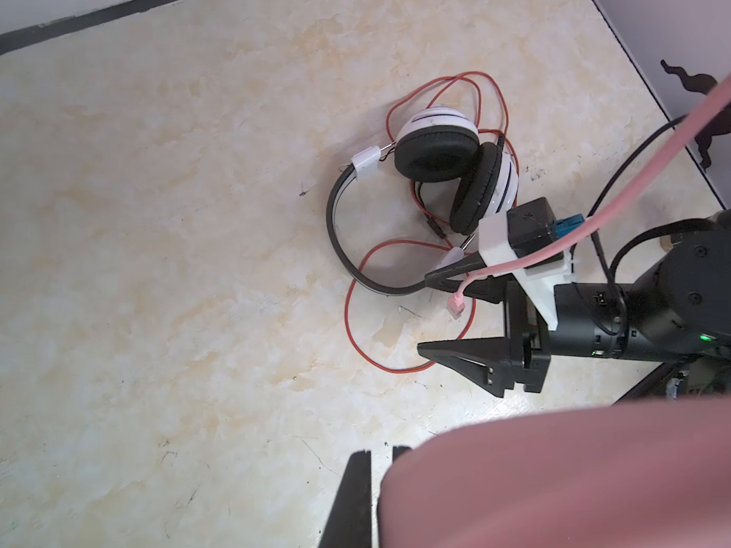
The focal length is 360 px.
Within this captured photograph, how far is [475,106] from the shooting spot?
50.2 cm

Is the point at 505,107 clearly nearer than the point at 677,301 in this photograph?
No

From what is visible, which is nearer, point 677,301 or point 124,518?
point 677,301

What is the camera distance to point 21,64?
1.400 feet

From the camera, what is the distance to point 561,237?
0.22 meters

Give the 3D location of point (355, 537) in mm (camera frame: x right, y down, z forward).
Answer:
(-2, 48, 70)

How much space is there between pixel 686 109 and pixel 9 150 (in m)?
0.96

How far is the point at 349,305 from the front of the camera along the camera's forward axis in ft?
1.40

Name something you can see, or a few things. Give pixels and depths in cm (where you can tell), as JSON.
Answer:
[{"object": "small plug", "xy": [457, 304]}, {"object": "black band", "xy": [331, 206]}, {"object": "table", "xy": [84, 270], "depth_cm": 39.6}, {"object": "white headset", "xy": [436, 149], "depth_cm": 38.2}]

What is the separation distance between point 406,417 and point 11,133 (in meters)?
0.54

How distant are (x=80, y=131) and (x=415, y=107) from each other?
1.346 feet

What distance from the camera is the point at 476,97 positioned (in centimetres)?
50.4

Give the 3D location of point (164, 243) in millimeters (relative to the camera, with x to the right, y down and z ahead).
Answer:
(-227, -33, 412)

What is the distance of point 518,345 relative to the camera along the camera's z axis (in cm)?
25.9

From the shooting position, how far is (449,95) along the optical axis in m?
0.50

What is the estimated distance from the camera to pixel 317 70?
47.8 centimetres

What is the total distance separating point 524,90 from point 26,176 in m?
0.64

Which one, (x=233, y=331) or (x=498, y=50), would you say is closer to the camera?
(x=233, y=331)
